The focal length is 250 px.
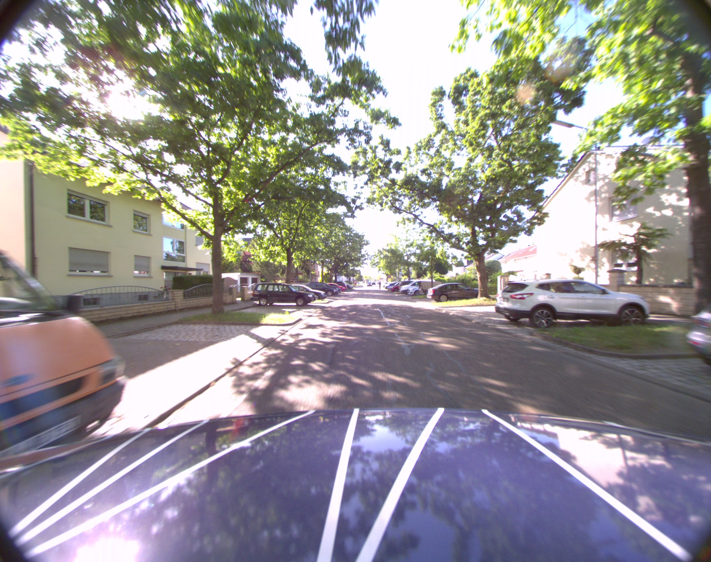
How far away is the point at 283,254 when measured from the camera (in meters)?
19.0

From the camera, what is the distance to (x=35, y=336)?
2.21 meters

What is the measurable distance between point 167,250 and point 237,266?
27245 mm

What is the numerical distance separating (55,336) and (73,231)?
49.2 ft

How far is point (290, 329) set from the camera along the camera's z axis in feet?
30.9

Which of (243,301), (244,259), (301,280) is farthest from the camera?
(244,259)

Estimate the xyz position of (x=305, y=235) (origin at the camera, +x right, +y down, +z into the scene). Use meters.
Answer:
(-3.83, -3.60, 18.70)

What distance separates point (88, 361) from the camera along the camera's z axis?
231 cm

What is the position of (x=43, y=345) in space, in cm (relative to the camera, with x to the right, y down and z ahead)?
(-272, 54, 217)

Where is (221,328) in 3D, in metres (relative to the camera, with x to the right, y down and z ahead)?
(-4.97, 1.65, 9.19)

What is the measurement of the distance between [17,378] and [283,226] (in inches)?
759

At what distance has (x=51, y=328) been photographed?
2.54 metres

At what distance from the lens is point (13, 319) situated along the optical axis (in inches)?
89.3

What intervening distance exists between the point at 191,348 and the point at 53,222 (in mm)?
11600

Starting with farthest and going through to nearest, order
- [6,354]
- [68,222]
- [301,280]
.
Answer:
[301,280] > [68,222] > [6,354]

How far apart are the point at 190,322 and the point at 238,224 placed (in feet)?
13.8

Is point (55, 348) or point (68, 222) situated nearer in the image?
point (55, 348)

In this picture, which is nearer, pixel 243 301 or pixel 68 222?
pixel 68 222

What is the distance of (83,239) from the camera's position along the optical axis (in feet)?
41.3

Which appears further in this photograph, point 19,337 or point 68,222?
point 68,222

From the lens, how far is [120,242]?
47.6 ft

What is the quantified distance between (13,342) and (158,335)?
7170 mm

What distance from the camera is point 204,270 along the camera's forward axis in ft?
73.7
